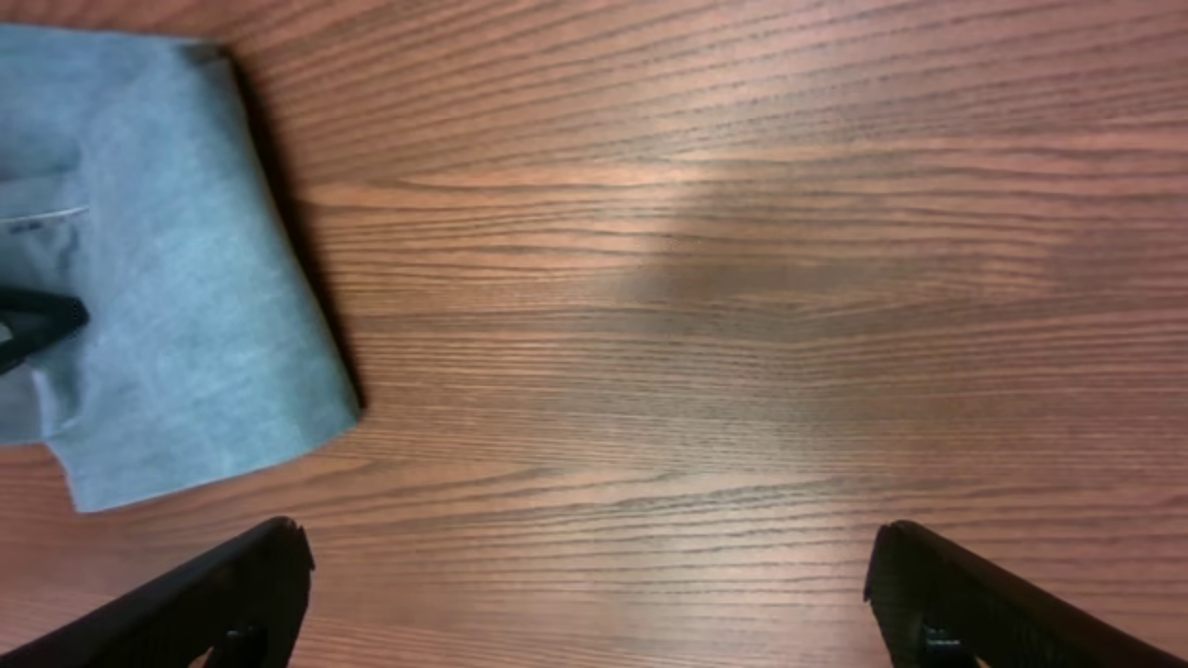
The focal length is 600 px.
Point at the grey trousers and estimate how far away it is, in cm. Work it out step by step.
Position in the image: (192, 390)
Edge pixels: (179, 39), (179, 488)
Apparent size = 488 - 39 = 449 px
True size: about 25.1 cm
Distance = focal length * true size / apparent size = 600 * 25.1 / 449 = 33.5 cm
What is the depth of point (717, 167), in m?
0.281
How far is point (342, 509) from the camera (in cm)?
38.1
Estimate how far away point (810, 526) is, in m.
0.313
